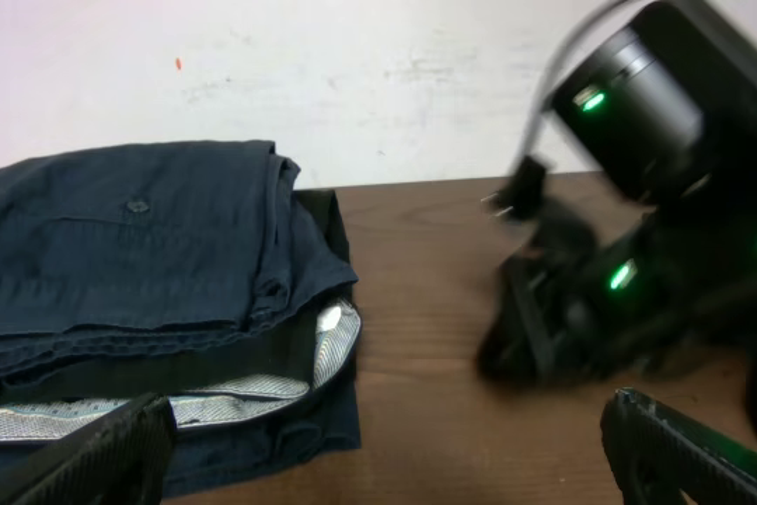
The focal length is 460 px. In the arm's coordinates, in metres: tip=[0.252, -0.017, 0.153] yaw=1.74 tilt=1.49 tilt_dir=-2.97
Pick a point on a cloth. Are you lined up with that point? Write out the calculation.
Cloth: pixel (117, 258)
Spot straight below the gripper: below the picture
Offset right in the picture ≈ -0.177 m
Offset up in the picture ≈ 0.182 m
Picture right, in the arm's axes = (cos(yaw), sin(yaw)) = (cos(1.74), sin(1.74)) = (-0.168, 0.986)
Picture up, in the arm's axes = (-sin(yaw), cos(yaw)) = (-0.986, -0.168)
Move = offset right × picture right + offset up × picture up = -0.177 × (-0.168, 0.986) + 0.182 × (-0.986, -0.168) = (-0.150, -0.205) m
Target = tip + move = (0.252, -0.017) + (-0.150, -0.205) = (0.102, -0.222) m
Distance to move = √((-0.150)² + (-0.205)²) = 0.254 m
Lined up (within 0.02 m)? 0.254 ≥ 0.02, so no
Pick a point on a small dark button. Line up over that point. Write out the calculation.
Small dark button: pixel (136, 205)
Spot straight below the gripper: below the picture
Offset right in the picture ≈ -0.181 m
Offset up in the picture ≈ 0.228 m
Picture right, in the arm's axes = (cos(yaw), sin(yaw)) = (cos(1.74), sin(1.74)) = (-0.168, 0.986)
Picture up, in the arm's axes = (-sin(yaw), cos(yaw)) = (-0.986, -0.168)
Move = offset right × picture right + offset up × picture up = -0.181 × (-0.168, 0.986) + 0.228 × (-0.986, -0.168) = (-0.194, -0.217) m
Target = tip + move = (0.252, -0.017) + (-0.194, -0.217) = (0.058, -0.234) m
Distance to move = √((-0.194)² + (-0.217)²) = 0.291 m
Lined up to begin with (within 0.02 m)? 0.291 ≥ 0.02, so no
